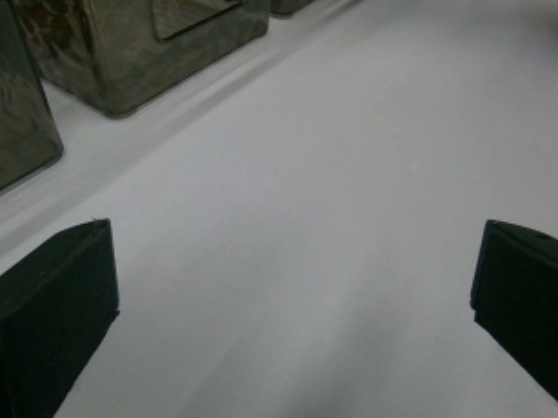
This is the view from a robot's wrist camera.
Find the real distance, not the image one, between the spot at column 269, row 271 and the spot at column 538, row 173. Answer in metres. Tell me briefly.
Roughly 0.161m.

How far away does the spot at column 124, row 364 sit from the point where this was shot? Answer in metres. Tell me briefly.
Roughly 0.130m.

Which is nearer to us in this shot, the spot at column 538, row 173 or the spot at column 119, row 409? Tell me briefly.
The spot at column 119, row 409 is closest.

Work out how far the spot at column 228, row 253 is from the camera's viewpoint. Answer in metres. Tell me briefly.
0.164m, roughly.

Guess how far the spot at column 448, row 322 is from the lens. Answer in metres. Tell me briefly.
Maybe 0.153m.

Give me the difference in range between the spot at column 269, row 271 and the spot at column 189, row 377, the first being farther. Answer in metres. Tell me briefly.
About 0.031m.

